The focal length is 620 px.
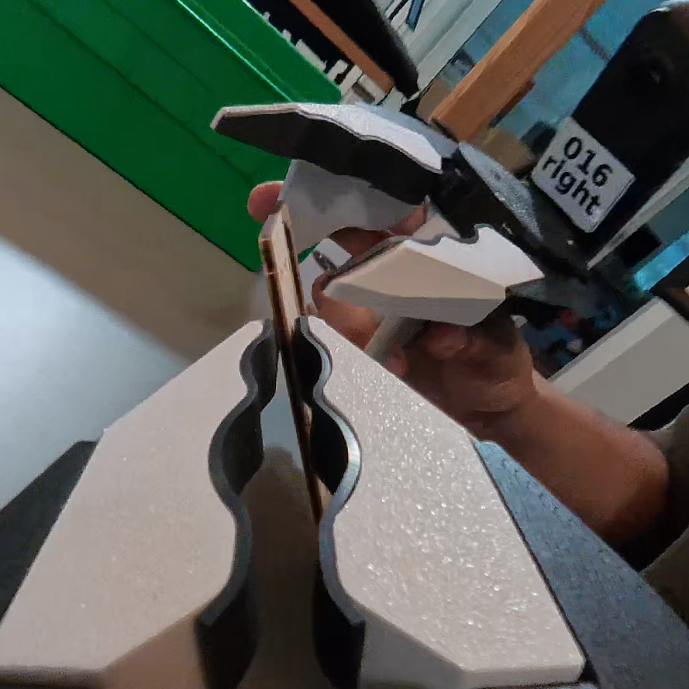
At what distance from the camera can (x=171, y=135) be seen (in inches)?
14.49

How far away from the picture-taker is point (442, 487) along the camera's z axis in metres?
0.087

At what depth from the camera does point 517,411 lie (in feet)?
1.080

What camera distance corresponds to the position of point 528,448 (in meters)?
0.352

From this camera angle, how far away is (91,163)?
0.366m

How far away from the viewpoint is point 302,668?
214mm
